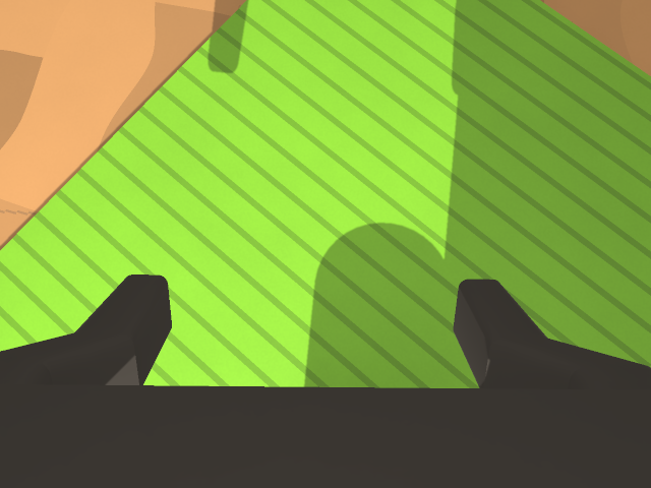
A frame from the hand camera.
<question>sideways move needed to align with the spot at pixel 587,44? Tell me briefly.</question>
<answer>Approximately 9.1 cm right.</answer>
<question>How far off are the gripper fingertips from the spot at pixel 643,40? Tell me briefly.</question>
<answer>roughly 14.7 cm</answer>
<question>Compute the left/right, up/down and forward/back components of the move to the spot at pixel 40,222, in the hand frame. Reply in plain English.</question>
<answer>8.6 cm left, 0.3 cm up and 5.0 cm forward in the hand's frame.</answer>
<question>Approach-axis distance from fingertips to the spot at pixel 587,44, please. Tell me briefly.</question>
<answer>Approximately 7.9 cm.</answer>
